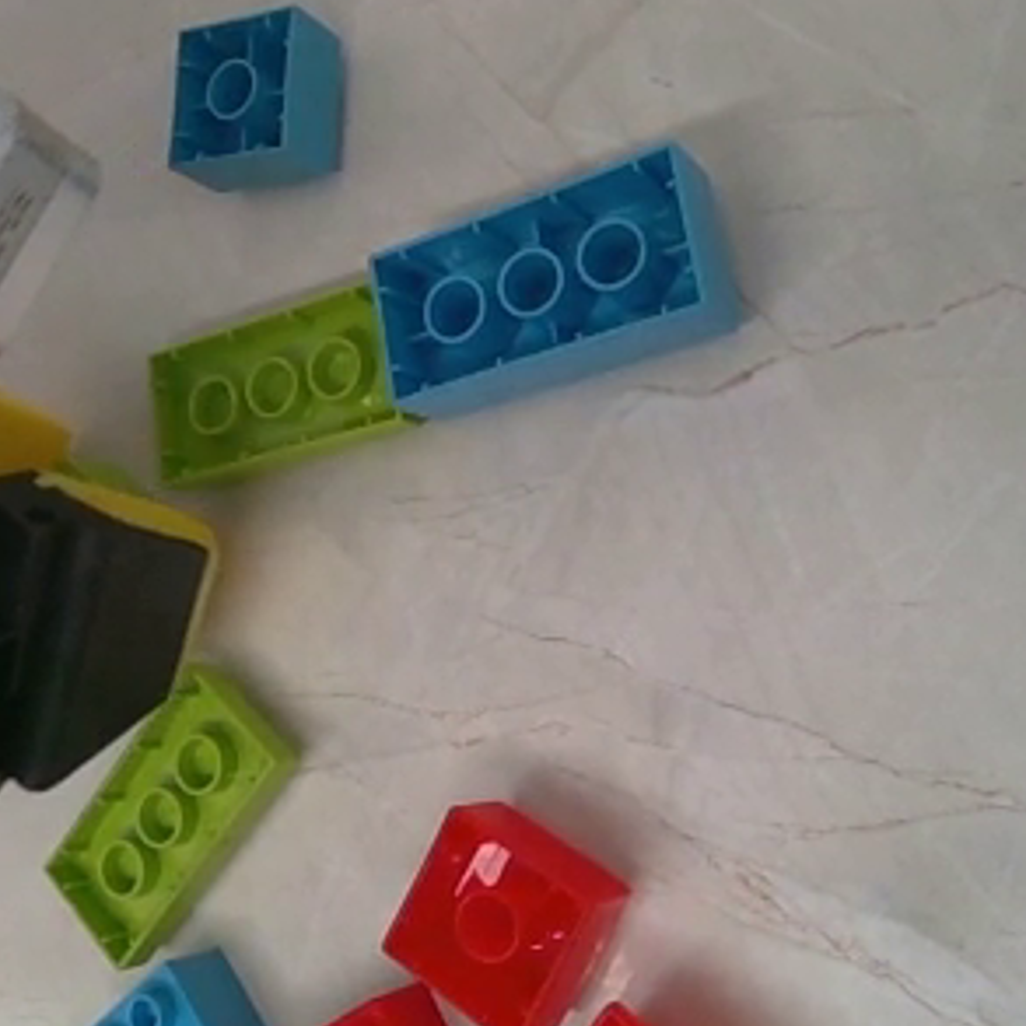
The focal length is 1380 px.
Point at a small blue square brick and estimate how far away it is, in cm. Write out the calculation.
Position in the image: (260, 82)
Edge pixels: (255, 19), (255, 187)
Size in pixels = 187 - 19 = 168 px
Real size ~ 3.5 cm
Distance from the camera = focal length * real size / size in pixels = 1380 * 3.5 / 168 = 28.8 cm
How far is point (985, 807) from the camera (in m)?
0.22
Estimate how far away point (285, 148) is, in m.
0.29
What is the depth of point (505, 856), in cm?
24.4
